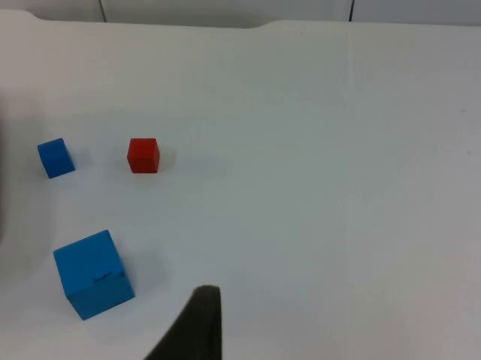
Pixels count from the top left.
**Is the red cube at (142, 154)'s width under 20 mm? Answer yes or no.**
No.

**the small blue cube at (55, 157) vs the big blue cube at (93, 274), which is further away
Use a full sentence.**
Comparing the big blue cube at (93, 274) and the small blue cube at (55, 157), the more distant object is the small blue cube.

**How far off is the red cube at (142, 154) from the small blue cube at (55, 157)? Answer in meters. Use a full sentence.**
The small blue cube at (55, 157) and the red cube at (142, 154) sit about 0.095 m from each other.

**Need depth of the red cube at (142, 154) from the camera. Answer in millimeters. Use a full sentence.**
Measured from the camera, the red cube at (142, 154) is 503 mm away.

